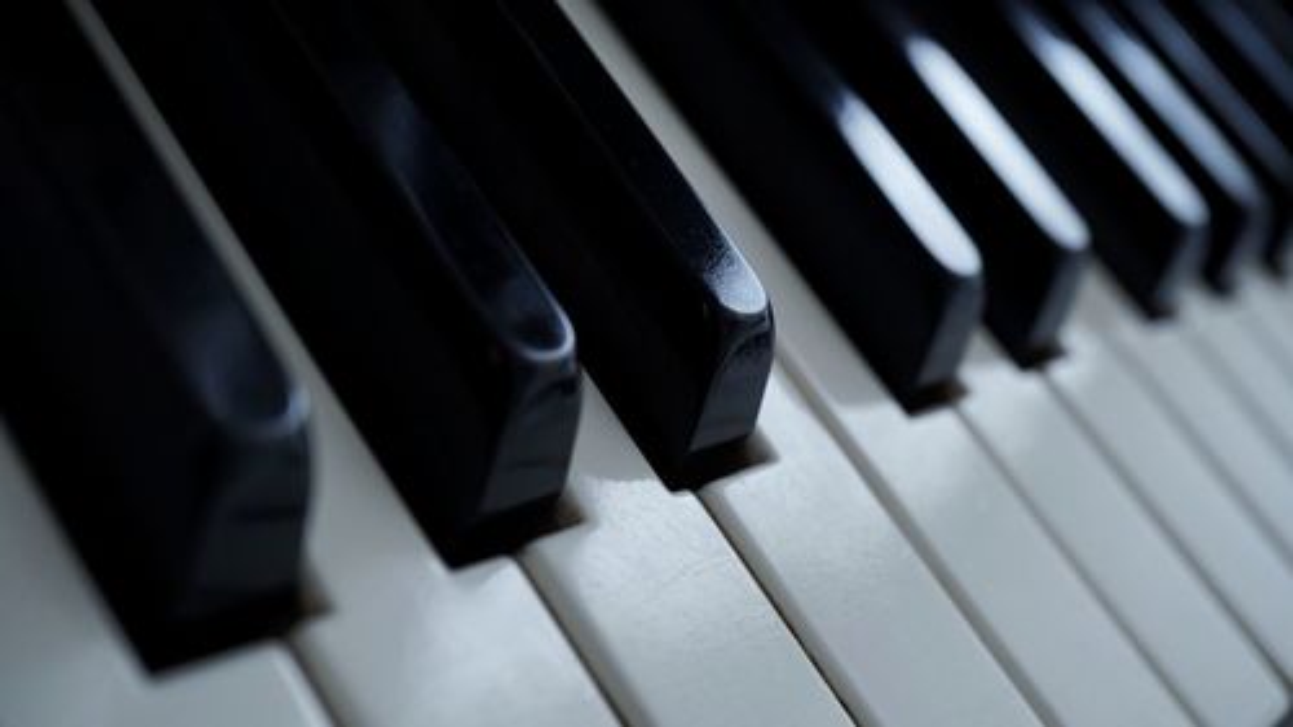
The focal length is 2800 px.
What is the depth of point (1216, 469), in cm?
41.0
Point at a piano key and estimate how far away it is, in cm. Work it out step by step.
Position in the image: (841, 557)
Opposite edges: (567, 9), (934, 723)
Apparent size = sqrt((934 - 567)**2 + (723 - 9)**2) = 803 px
Physical size ~ 9.0 cm
Depth = focal length * physical size / apparent size = 2800 * 9.0 / 803 = 31.4 cm
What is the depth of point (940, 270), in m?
0.34
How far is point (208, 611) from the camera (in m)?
0.25
